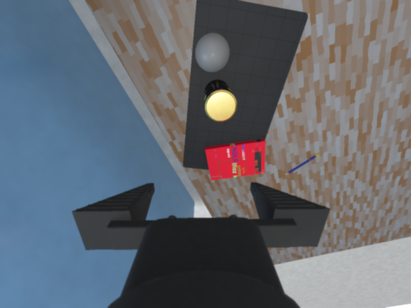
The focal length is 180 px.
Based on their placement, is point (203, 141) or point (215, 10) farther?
point (203, 141)

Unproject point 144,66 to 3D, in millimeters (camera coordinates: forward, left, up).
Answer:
(429, 148, 212)

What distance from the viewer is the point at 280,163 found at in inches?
23.23

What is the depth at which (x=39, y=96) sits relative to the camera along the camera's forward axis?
546mm

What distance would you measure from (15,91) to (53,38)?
1.076 feet

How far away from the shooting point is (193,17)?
0.380 m

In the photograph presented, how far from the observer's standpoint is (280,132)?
0.527 metres

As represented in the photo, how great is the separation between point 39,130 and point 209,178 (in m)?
0.526

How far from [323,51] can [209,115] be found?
1.040 feet

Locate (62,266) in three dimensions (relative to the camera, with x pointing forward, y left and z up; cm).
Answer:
(45.5, 36.6, -28.8)

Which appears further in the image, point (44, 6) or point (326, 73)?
point (44, 6)

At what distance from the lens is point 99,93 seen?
82.0 cm

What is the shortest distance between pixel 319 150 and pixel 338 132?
70mm

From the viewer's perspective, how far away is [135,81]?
44.7 centimetres

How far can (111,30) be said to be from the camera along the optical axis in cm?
39.0

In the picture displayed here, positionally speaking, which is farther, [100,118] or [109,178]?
[100,118]

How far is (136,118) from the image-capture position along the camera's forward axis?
3.538ft
